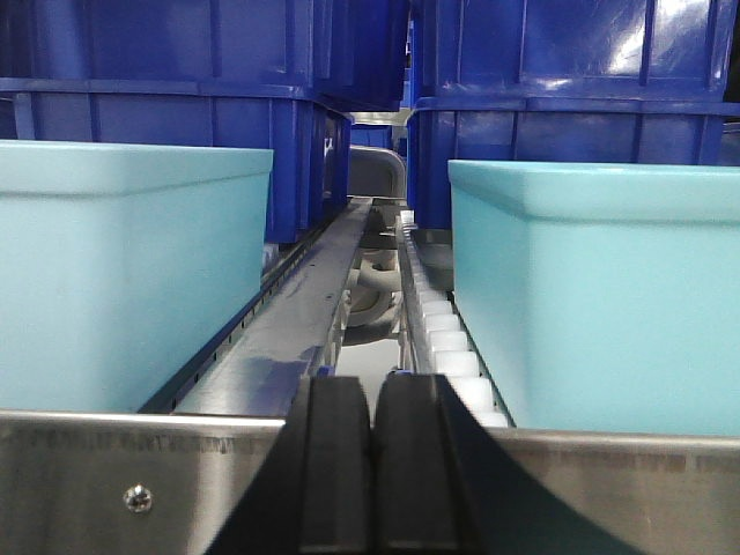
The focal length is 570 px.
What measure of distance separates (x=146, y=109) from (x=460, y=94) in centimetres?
34.4

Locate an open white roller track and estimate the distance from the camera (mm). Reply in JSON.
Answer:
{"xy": [445, 340], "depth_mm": 372}

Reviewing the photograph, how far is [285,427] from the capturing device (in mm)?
96

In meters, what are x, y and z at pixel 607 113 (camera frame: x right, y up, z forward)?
(0.256, 0.156, 0.619)

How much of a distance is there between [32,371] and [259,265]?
249 mm

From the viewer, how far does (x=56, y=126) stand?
0.615 metres

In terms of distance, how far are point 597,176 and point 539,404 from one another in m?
0.096

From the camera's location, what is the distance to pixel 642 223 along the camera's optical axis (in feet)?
0.704

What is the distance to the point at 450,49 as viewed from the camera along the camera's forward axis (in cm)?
65.3

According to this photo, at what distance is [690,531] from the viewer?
201mm

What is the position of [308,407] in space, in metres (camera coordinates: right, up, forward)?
(-0.011, -0.026, 0.102)

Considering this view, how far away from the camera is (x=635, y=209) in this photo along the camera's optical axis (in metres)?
0.206

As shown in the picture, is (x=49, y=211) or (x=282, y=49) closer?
(x=49, y=211)

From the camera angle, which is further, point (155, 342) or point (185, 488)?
point (155, 342)

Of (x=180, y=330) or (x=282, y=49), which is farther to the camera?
(x=282, y=49)

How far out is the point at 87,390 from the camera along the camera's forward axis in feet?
0.741

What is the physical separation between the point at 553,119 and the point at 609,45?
0.105 meters

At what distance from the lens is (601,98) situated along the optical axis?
62.1 centimetres
